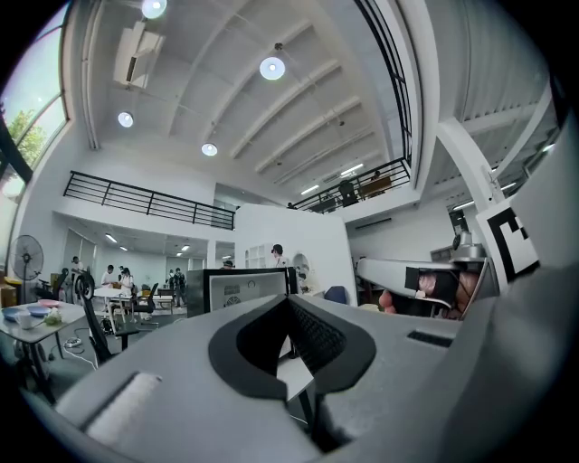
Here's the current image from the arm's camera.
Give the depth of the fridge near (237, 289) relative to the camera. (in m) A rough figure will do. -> approximately 0.66 metres
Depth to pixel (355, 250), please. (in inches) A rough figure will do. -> approximately 162 inches
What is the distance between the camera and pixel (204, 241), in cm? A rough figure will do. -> approximately 414 centimetres
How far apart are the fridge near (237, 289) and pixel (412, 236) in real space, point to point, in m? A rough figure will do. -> approximately 4.66 metres
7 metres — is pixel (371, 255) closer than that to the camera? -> yes
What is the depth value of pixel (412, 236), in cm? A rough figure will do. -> approximately 321 centimetres
